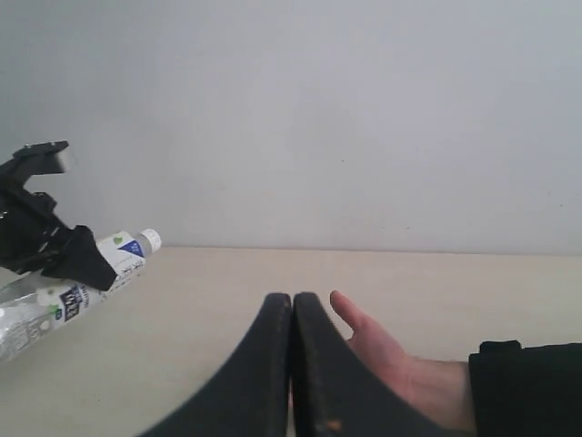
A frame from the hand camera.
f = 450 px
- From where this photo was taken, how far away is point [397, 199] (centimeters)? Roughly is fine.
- 72 centimeters
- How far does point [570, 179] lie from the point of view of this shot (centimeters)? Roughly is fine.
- 62 centimeters
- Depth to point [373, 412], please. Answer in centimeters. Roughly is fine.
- 7 centimeters
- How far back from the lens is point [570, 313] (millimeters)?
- 556 millimeters
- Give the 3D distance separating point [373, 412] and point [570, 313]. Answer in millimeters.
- 602 millimeters
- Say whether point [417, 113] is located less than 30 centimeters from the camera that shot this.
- Nope
